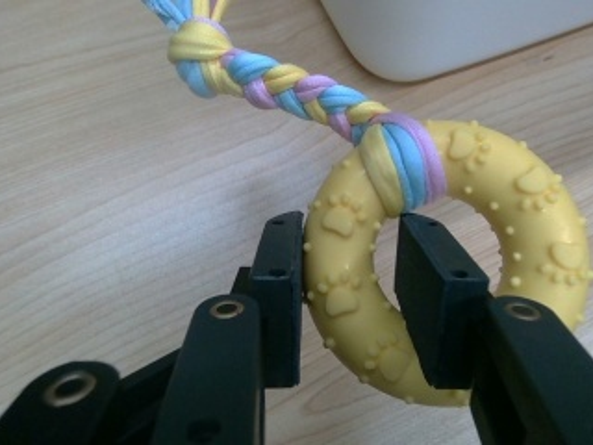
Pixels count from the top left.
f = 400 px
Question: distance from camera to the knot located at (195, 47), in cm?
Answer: Somewhere near 10.0 cm.

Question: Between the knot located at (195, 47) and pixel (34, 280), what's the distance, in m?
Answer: That's roughly 0.146 m.

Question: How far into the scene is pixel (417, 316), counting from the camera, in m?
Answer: It's about 0.081 m away.

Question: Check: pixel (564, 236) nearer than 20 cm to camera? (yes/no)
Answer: yes

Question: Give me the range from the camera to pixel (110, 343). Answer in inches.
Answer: Its depth is about 7.0 in.

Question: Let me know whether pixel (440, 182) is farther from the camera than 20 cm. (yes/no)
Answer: no

